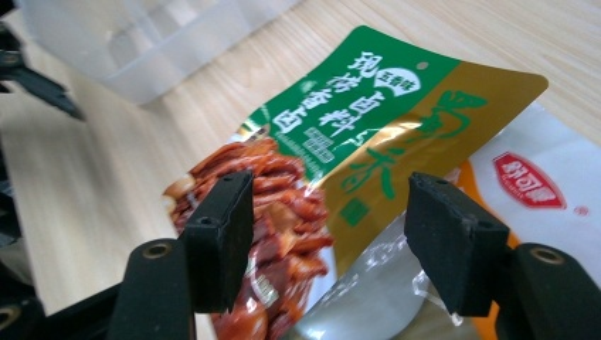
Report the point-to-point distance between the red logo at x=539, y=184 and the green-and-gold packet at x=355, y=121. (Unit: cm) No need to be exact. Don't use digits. eleven centimetres
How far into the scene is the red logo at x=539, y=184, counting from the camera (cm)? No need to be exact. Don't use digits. seventeen centimetres
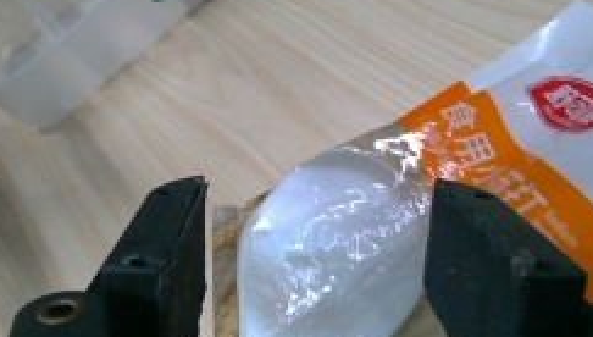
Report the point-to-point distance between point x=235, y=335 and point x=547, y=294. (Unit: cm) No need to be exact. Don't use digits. fifteen centimetres
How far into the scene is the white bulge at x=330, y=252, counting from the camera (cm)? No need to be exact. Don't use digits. nineteen centimetres
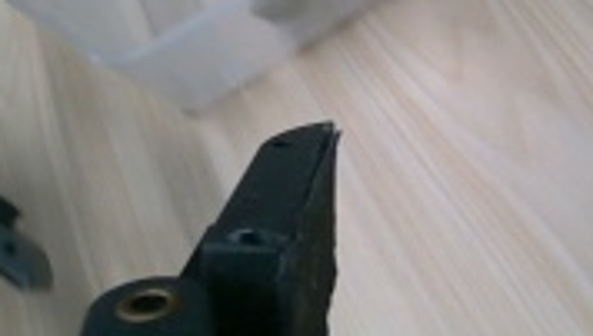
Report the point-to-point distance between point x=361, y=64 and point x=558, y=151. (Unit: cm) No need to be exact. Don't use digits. nine centimetres
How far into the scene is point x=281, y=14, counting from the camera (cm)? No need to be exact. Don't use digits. twenty-seven centimetres
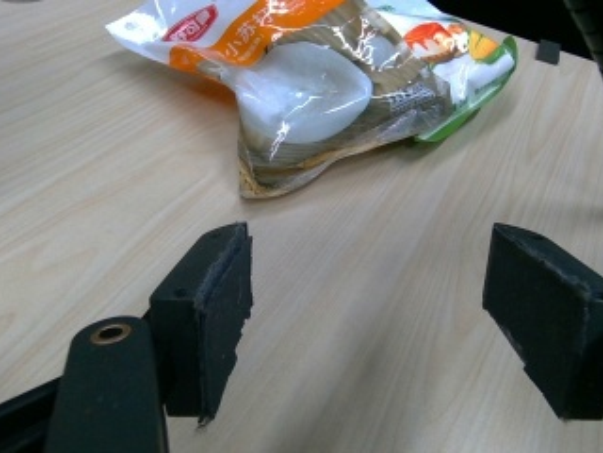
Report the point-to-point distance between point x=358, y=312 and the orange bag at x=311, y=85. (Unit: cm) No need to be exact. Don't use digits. fourteen centimetres
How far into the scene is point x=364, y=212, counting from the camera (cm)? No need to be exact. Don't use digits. twenty-three centimetres
